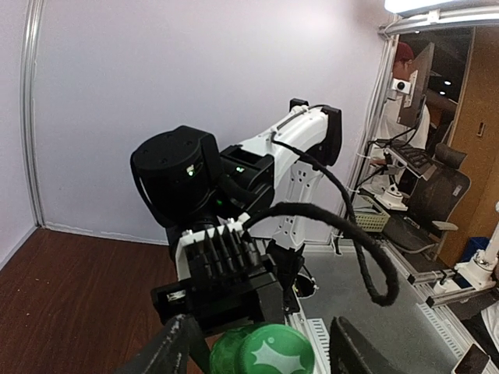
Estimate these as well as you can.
Input: Give me the in-plane correction for aiming the gripper at the cap located at (274,350).
Output: Right 0.6 centimetres and down 0.0 centimetres.
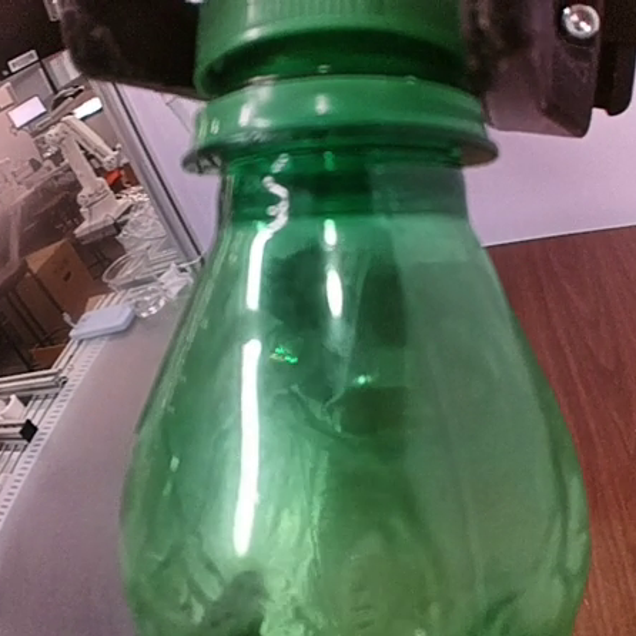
Input: Give me the in-plane correction for aiming the gripper at the bulging green bottle located at (357,499).
Output: Left 0.2 centimetres and up 5.2 centimetres.
